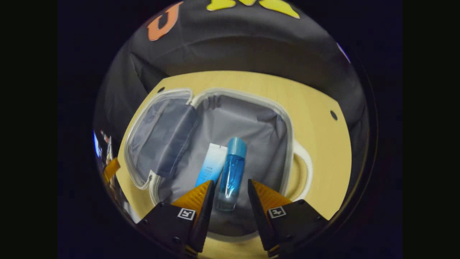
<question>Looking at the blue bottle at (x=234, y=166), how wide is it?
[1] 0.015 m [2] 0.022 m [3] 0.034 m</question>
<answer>3</answer>
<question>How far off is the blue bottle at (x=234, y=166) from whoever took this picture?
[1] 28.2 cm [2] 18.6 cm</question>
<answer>2</answer>
